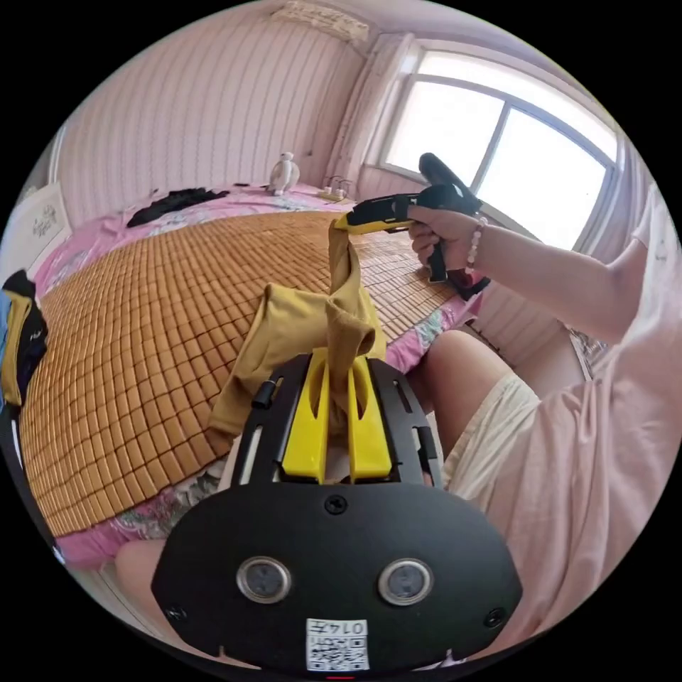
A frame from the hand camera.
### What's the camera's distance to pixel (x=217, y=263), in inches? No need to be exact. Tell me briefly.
The z-distance from the camera to pixel (x=217, y=263) is 20 inches.

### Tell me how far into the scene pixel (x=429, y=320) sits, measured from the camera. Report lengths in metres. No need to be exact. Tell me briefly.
Pixel (x=429, y=320) has a depth from the camera of 0.61 metres.

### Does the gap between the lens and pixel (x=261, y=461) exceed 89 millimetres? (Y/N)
N

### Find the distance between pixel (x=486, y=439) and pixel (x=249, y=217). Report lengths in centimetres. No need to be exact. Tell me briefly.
Pixel (x=486, y=439) and pixel (x=249, y=217) are 123 centimetres apart.

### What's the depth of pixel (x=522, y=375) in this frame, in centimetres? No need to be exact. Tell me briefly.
Looking through the camera, pixel (x=522, y=375) is about 149 centimetres away.

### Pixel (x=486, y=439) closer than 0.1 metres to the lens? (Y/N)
N

